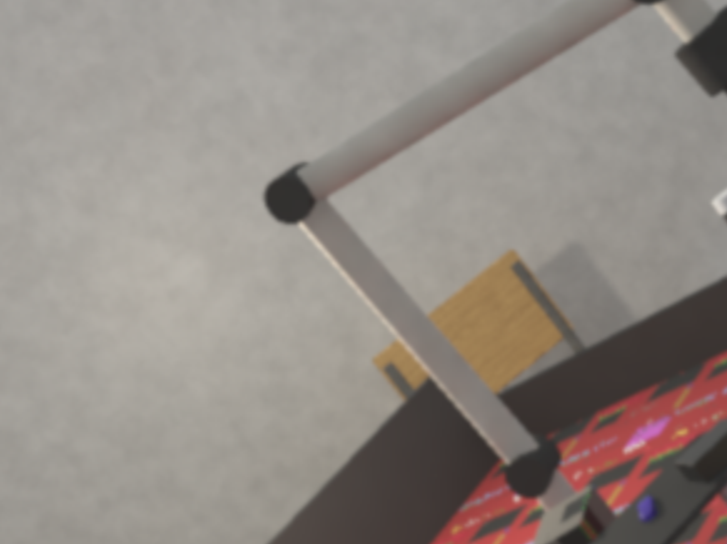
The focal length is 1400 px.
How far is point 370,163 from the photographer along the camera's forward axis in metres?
1.499

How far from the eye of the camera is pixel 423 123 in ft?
4.782

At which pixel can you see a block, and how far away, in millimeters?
(715, 450), 1243 millimeters

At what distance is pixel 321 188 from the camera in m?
1.527

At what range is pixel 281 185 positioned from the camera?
5.024 feet

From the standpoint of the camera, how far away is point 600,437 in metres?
2.231
